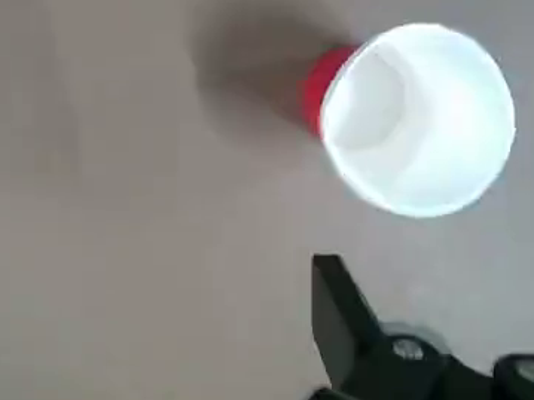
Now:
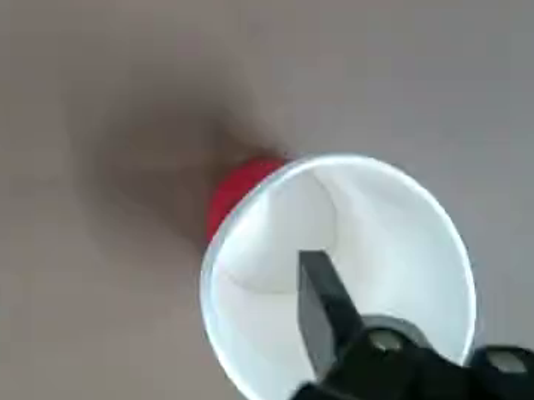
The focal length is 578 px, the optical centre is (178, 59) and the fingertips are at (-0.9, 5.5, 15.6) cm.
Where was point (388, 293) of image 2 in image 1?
[445, 139]
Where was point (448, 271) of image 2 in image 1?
[493, 106]
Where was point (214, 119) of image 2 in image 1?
[294, 17]
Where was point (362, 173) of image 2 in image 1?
[418, 41]
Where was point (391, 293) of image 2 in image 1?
[448, 138]
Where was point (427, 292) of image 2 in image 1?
[475, 127]
